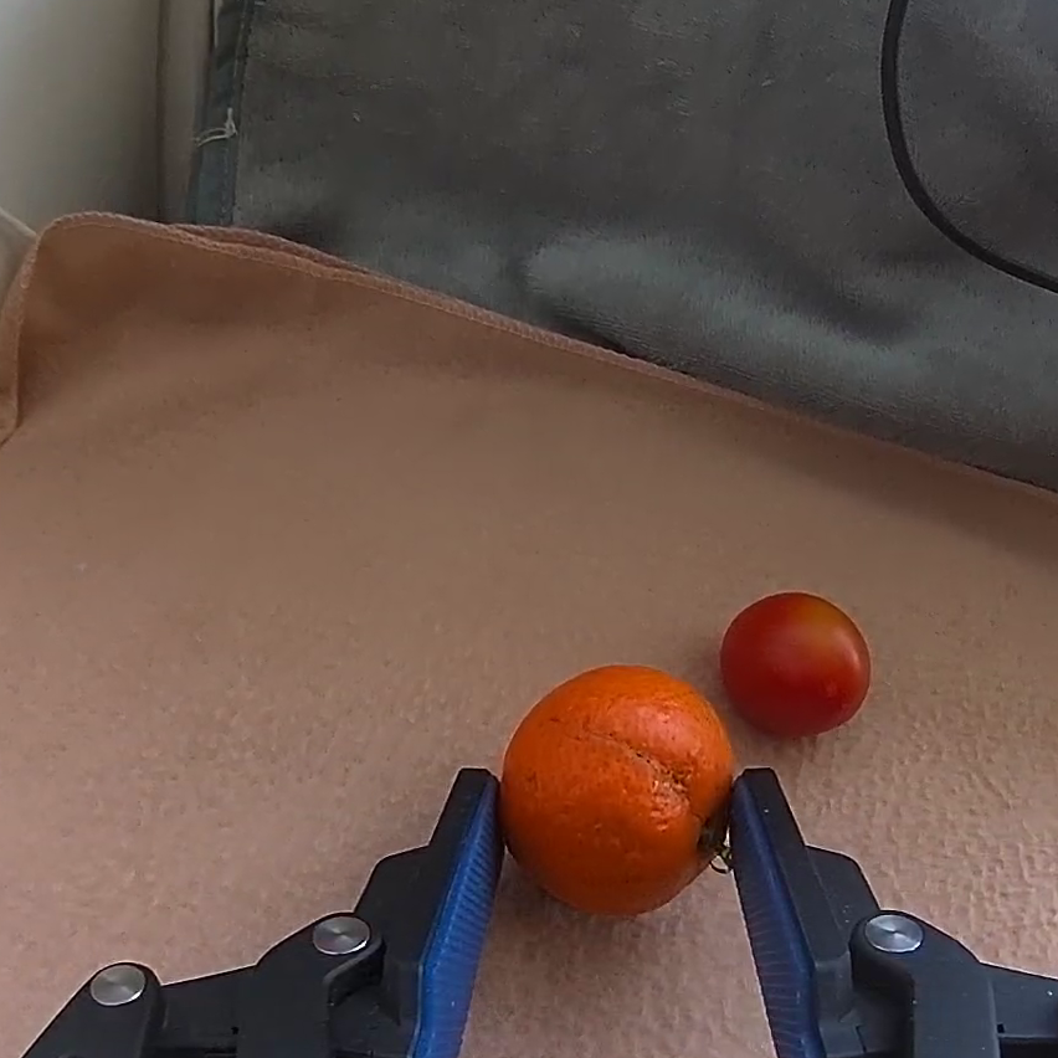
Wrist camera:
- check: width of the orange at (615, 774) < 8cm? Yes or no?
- yes
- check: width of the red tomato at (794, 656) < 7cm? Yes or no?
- yes
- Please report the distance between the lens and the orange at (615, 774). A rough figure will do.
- 11cm
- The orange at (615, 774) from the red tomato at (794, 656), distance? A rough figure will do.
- 6cm
